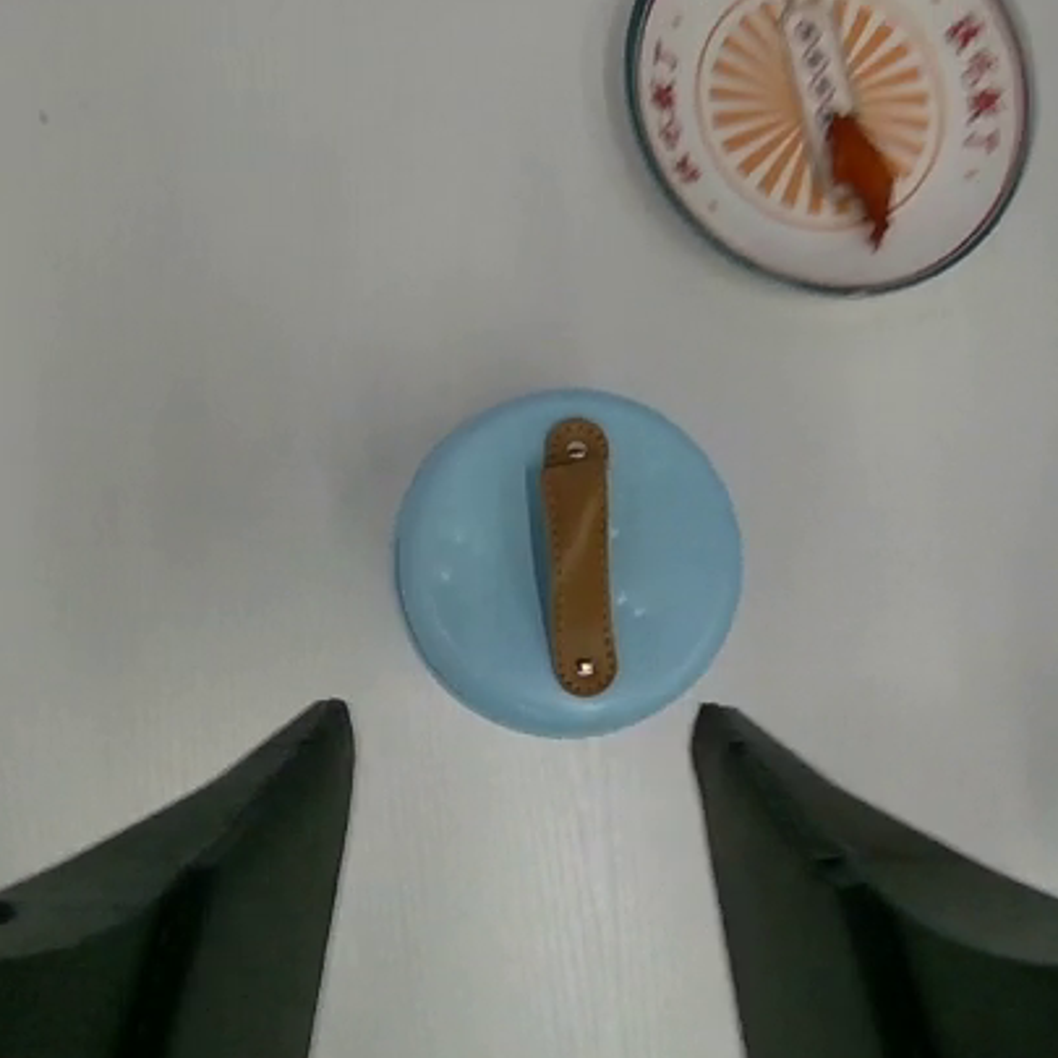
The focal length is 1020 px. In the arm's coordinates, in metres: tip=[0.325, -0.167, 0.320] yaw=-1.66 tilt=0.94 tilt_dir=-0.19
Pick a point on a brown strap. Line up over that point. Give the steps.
Brown strap: at (578, 448)
Spot straight below the gripper: (462, 697)
Offset right in the image ≈ 0.032 m
Offset up in the image ≈ 0.073 m
Image right, in the arm's axes = (cos(yaw), sin(yaw)) = (cos(-1.66), sin(-1.66)) = (-0.089, -0.996)
Image up, in the arm's axes = (-sin(yaw), cos(yaw)) = (0.996, -0.089)
Move = offset right × image right + offset up × image up = 0.032 × (-0.089, -0.996) + 0.073 × (0.996, -0.089) = (0.070, -0.038) m
New position = tip + move = (0.325, -0.167) + (0.070, -0.038) = (0.395, -0.205) m
Distance to move = √(0.070² + (-0.038)²) = 0.080 m
Lined up to begin with (within 0.02 m)? 0.080 ≥ 0.02, so no
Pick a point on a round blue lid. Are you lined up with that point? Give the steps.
Round blue lid: at (468, 526)
Spot straight below the gripper: (462, 697)
Offset right in the image ≈ 0.001 m
Offset up in the image ≈ 0.050 m
Image right, in the arm's axes = (cos(yaw), sin(yaw)) = (cos(-1.66), sin(-1.66)) = (-0.089, -0.996)
Image up, in the arm's axes = (-sin(yaw), cos(yaw)) = (0.996, -0.089)
Move = offset right × image right + offset up × image up = 0.001 × (-0.089, -0.996) + 0.050 × (0.996, -0.089) = (0.050, -0.005) m
New position = tip + move = (0.325, -0.167) + (0.050, -0.005) = (0.375, -0.172) m
Distance to move = √(0.050² + (-0.005)²) = 0.050 m
Lined up (within 0.02 m)? 0.050 ≥ 0.02, so no
